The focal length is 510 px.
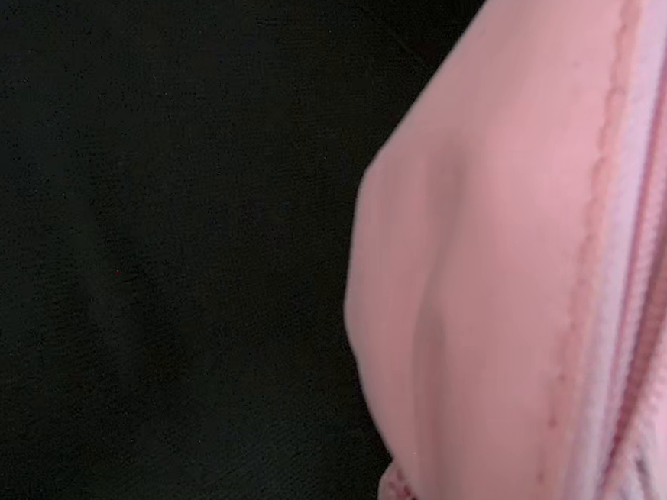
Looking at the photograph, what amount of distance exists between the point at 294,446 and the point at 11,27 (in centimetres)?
11.0

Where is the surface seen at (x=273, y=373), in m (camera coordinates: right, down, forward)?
(-0.013, 0.030, 0.148)

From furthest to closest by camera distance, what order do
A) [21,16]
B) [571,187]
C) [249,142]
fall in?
[249,142], [21,16], [571,187]

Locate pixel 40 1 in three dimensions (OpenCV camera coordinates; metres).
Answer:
(-0.059, -0.050, 0.125)

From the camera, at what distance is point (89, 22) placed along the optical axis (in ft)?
0.423

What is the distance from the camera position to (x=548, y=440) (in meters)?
0.056

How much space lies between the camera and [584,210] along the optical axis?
54 mm

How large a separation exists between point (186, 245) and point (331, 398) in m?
0.055

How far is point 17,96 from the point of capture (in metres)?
0.125

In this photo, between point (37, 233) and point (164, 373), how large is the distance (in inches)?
1.51

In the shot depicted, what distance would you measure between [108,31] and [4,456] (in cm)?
8.4

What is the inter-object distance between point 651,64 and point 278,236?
11.0 centimetres

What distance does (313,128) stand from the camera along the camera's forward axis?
0.497 feet

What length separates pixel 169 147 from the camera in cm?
13.7

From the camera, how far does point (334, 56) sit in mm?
152

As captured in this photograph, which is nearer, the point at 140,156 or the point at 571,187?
the point at 571,187

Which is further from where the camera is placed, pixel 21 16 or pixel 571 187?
pixel 21 16

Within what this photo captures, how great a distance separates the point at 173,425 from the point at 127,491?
0.046 ft

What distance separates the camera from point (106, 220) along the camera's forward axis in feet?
0.435

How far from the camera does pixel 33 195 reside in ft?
0.416

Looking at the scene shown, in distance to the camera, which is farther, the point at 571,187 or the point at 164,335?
the point at 164,335

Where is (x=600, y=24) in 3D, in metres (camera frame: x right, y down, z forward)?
(0.033, -0.026, 0.056)

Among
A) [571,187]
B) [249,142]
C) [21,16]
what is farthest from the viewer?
[249,142]
